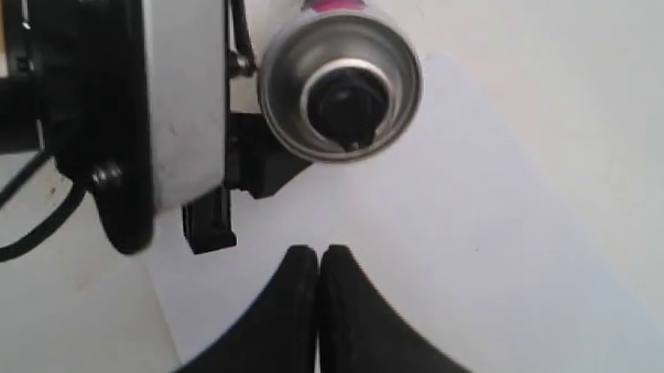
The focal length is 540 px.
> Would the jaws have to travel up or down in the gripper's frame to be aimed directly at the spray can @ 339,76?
You'd move up.
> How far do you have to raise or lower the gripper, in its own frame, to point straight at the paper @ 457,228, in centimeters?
The gripper should go 6.4cm down.
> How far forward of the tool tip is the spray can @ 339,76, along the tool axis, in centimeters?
Estimated 8.0cm.
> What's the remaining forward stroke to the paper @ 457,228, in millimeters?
164mm along the approach axis.
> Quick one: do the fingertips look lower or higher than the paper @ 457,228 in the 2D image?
In the 2D image, the fingertips appear lower than the paper @ 457,228.
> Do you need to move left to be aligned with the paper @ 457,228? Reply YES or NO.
NO.
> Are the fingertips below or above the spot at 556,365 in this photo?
The fingertips appear above the spot at 556,365 in the photo.
